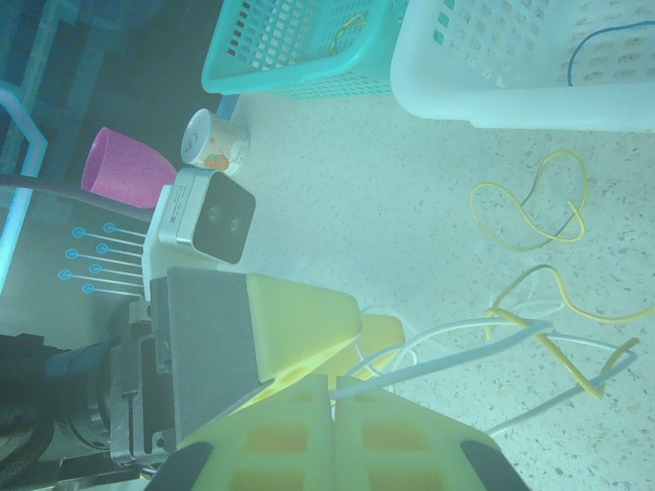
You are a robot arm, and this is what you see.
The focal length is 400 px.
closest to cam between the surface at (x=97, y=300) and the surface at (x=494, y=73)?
surface at (x=494, y=73)
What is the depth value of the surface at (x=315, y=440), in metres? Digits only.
0.065
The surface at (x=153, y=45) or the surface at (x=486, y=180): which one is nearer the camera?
surface at (x=486, y=180)
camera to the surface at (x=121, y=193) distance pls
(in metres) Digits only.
0.445
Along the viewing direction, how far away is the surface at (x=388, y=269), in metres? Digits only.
0.330
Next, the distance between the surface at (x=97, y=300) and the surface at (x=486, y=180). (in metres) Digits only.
0.647
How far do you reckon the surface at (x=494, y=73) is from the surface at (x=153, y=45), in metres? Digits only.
0.525
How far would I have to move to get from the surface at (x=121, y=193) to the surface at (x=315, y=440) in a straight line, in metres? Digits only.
0.454
